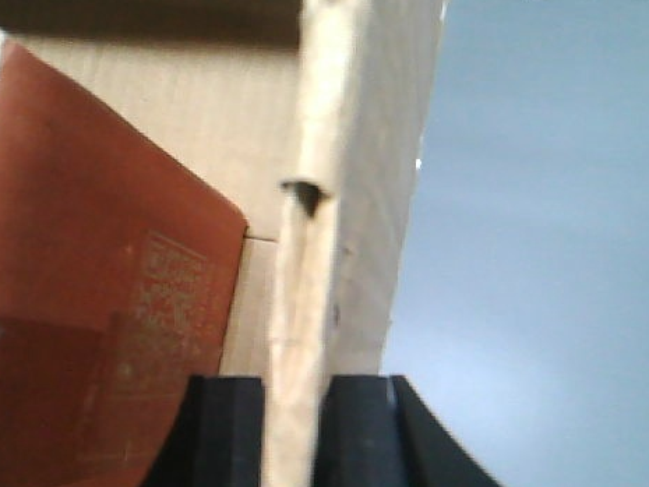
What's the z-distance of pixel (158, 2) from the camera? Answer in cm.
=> 30.7 cm.
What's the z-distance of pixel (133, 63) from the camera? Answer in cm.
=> 30.1 cm.
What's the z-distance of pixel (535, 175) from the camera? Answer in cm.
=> 125.9 cm.
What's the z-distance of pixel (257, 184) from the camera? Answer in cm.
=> 28.9 cm.
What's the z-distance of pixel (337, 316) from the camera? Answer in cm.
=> 11.2 cm.
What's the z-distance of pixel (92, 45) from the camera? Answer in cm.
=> 30.6 cm.
